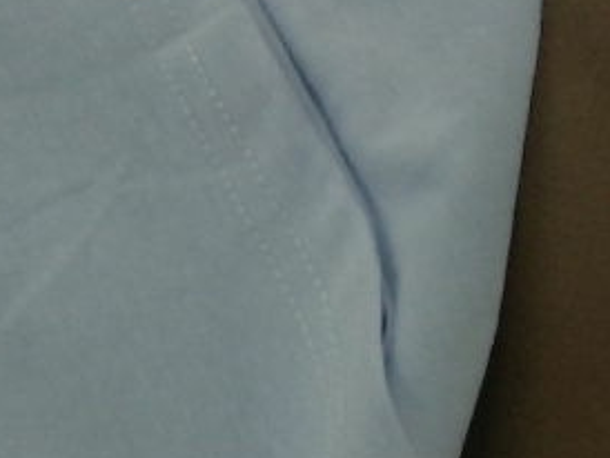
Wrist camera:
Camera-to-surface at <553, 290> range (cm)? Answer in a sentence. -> I'd say 19.3 cm.
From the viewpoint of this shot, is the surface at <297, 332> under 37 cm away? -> yes
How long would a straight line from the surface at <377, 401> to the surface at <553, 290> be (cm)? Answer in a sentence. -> It's about 3.9 cm.
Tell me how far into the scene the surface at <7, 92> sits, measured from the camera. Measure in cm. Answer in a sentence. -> The camera is 20.7 cm from the surface at <7, 92>.
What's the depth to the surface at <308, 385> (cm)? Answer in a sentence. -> The surface at <308, 385> sits about 19.1 cm away.
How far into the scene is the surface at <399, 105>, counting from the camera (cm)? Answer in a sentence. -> The camera is 19.4 cm from the surface at <399, 105>.
